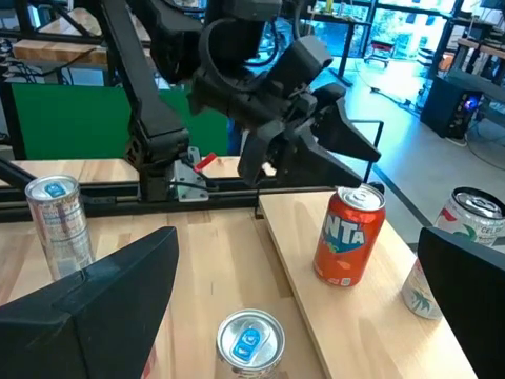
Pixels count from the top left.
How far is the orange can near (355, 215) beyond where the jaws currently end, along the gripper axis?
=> 0.244 m
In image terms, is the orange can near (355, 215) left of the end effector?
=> no
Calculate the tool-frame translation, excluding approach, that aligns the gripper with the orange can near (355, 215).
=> 0.077 m right; 0.105 m down
